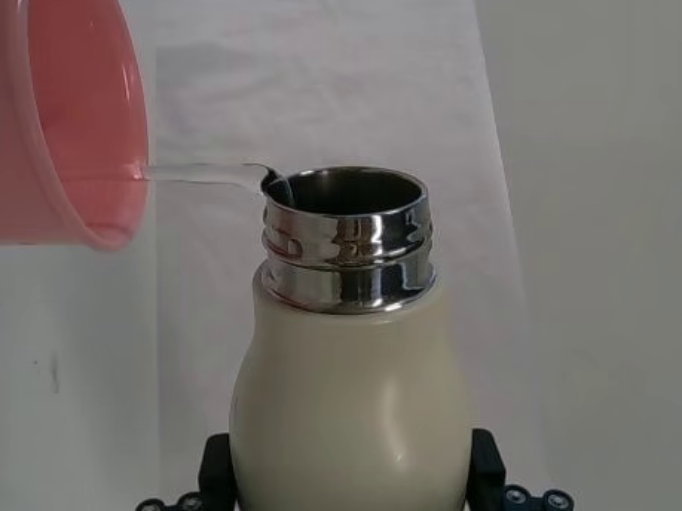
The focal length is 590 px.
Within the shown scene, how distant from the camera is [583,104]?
0.829 meters

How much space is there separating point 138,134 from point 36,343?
0.468 feet

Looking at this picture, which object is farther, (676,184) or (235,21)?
(676,184)

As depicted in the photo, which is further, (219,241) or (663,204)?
(663,204)

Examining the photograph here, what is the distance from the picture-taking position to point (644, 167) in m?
0.801

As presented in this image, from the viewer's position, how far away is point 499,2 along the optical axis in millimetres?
815

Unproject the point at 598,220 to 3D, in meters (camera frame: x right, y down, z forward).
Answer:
(0.348, -0.047, 0.799)

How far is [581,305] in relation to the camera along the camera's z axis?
30.59 inches

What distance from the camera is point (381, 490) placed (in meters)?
0.142

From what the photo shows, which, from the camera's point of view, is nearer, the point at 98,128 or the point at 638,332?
the point at 98,128

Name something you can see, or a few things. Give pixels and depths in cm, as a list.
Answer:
- thermos (351, 431): 14.1 cm

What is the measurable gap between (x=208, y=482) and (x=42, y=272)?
0.156 m

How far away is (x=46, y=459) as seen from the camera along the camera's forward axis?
0.250m

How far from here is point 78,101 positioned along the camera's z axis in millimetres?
152

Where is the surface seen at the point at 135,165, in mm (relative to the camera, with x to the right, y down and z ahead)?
(-55, -24, 155)

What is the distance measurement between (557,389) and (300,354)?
694 millimetres

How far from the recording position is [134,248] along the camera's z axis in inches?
15.62

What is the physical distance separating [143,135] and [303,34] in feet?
1.520
